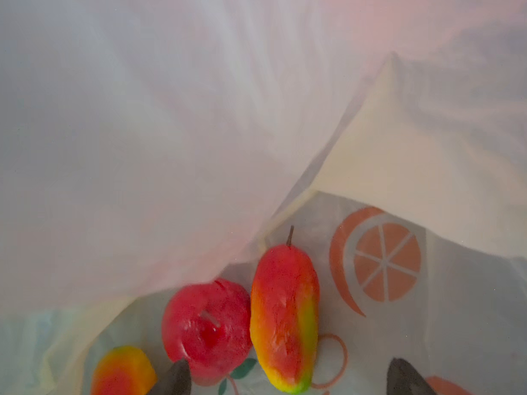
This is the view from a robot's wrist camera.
How wide should I open the fingers to get around the red-yellow pear located at column 284, row 318?
roughly 4.4 cm
For this image, determine the depth of the red apple located at column 206, row 331.
Roughly 19.5 cm from the viewpoint.
